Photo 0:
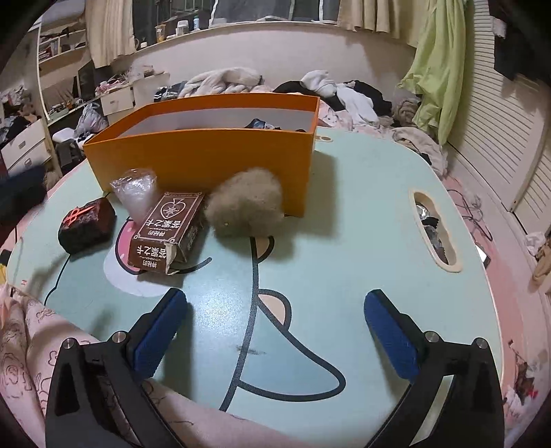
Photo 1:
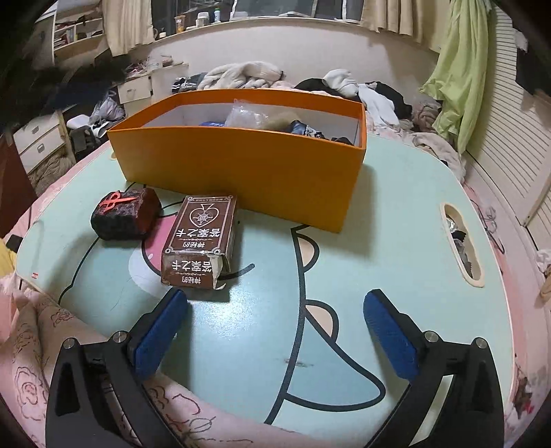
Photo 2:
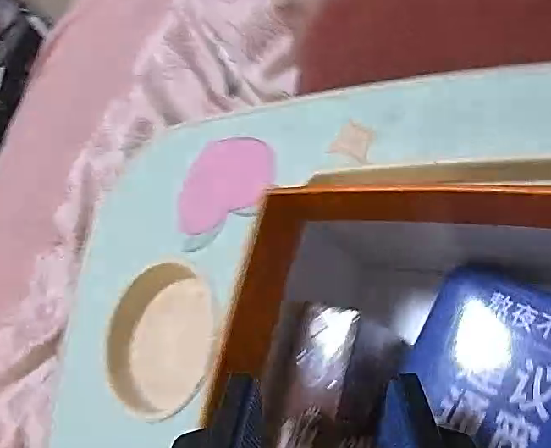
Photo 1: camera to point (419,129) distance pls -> 87.9 centimeters
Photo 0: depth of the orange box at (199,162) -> 13.6 centimeters
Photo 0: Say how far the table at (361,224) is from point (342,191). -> 4.4 centimeters
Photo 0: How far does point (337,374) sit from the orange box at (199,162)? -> 15.2 centimeters
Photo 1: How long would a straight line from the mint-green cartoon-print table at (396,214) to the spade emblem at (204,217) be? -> 15.5 centimeters
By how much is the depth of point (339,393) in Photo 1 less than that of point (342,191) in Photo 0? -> 10.8 centimeters
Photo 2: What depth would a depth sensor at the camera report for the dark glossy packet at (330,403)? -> 12.7 centimeters
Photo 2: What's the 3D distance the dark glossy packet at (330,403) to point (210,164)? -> 16.5 centimeters
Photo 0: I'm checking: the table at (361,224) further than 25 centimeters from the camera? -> no
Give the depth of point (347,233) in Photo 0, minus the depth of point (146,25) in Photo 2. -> -59.4 centimeters
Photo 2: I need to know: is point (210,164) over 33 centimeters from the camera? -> no
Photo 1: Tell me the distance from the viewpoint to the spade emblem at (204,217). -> 12.7 centimeters
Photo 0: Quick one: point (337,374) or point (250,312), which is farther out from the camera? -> point (250,312)
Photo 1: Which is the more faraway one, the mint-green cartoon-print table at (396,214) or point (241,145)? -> the mint-green cartoon-print table at (396,214)
